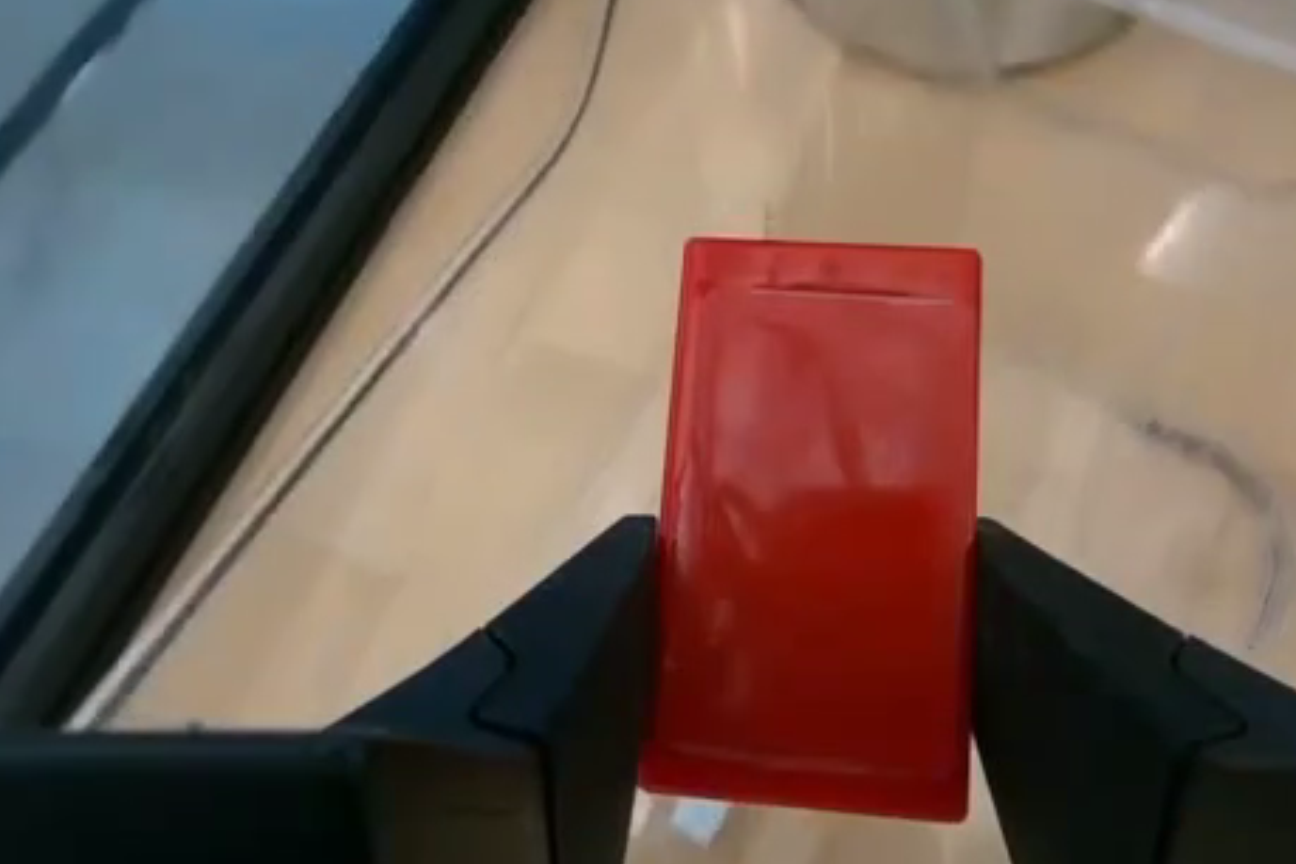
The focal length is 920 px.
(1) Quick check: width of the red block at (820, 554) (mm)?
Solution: 34 mm.
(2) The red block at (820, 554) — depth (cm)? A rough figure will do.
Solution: 10 cm.
